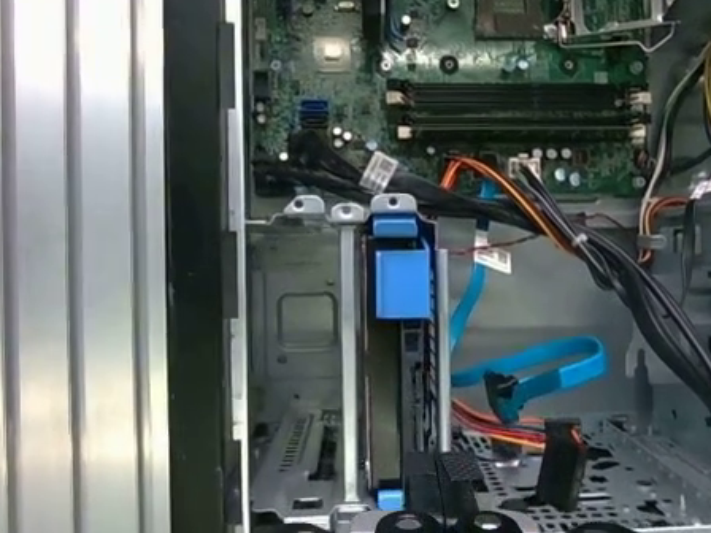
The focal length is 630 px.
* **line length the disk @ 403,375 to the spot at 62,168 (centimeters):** 27.4
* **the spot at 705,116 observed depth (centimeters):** 35.7
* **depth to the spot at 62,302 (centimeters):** 40.5
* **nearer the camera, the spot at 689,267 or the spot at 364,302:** spot at 364,302
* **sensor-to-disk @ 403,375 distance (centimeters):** 24.9
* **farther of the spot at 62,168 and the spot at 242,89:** spot at 62,168
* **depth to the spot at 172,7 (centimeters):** 22.3
